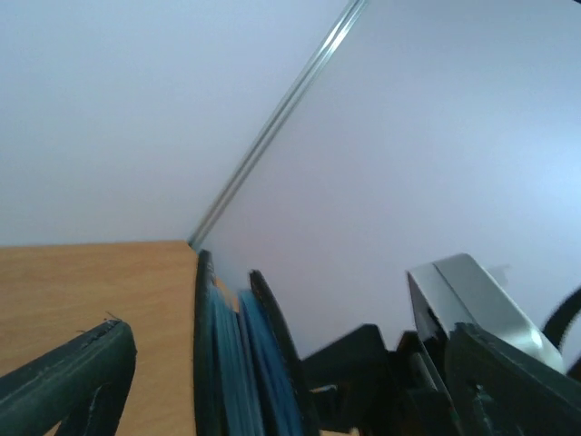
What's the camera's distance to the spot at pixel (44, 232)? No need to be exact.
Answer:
63 centimeters
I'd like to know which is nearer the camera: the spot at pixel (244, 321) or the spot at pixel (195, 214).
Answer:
the spot at pixel (244, 321)
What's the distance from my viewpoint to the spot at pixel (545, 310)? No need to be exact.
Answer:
65 centimeters
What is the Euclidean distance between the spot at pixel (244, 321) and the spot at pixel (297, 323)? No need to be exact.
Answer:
78 centimeters
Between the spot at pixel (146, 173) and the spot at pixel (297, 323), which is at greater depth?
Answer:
the spot at pixel (297, 323)
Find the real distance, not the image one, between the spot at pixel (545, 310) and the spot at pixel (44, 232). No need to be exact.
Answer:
92 centimeters
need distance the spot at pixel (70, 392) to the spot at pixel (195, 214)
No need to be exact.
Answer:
89 centimeters
